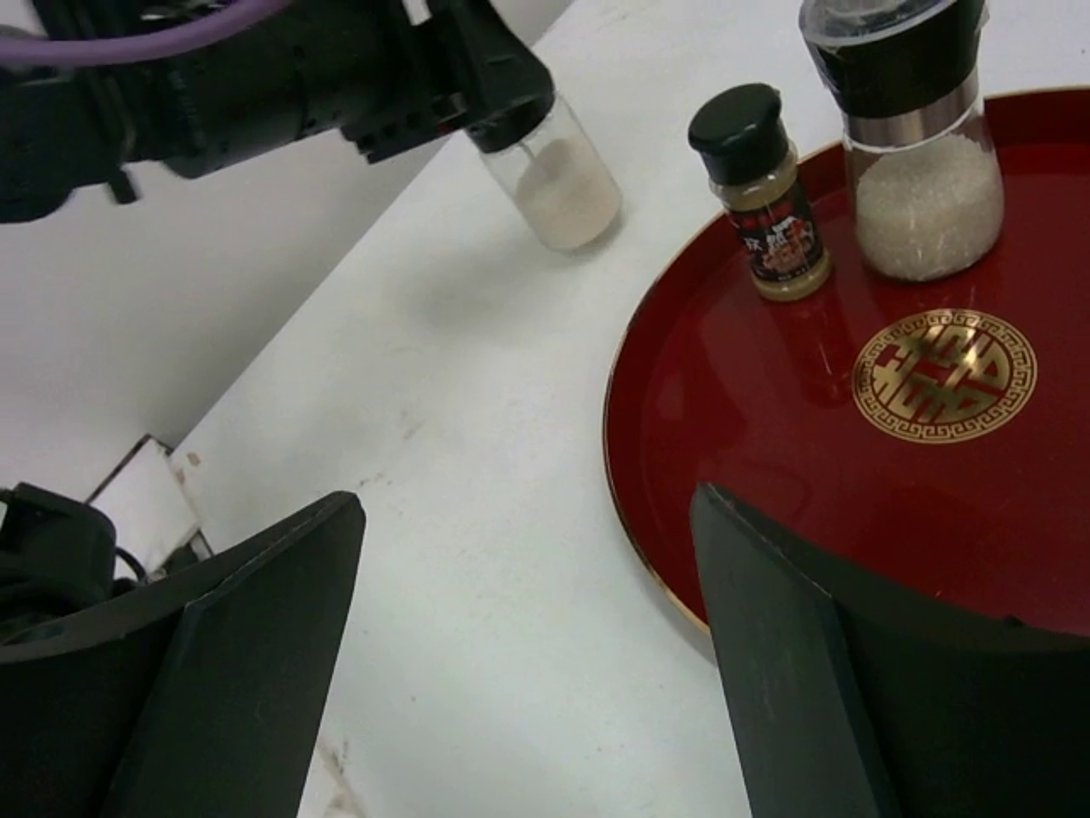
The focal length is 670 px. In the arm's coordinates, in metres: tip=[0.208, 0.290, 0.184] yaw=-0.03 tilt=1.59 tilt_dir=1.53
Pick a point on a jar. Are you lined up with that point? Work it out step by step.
Jar: at (535, 149)
Where the gripper would land if lowered vertically: (751, 707)
Error right in the picture ≈ -0.038 m
Error up in the picture ≈ 0.304 m
Picture right, in the arm's axes = (cos(yaw), sin(yaw)) = (cos(-0.03), sin(-0.03)) = (1.000, -0.030)
Picture up, in the arm's axes = (-sin(yaw), cos(yaw)) = (0.030, 1.000)
Move = error right * picture right + error up * picture up = -0.038 * (1.000, -0.030) + 0.304 * (0.030, 1.000) = (-0.029, 0.305) m
Target = tip + move = (0.208, 0.290) + (-0.029, 0.305) = (0.179, 0.595) m
Length of the move = sqrt((-0.029)^2 + 0.305^2) = 0.306 m
Lined up (within 0.02 m)? 0.306 >= 0.02, so no
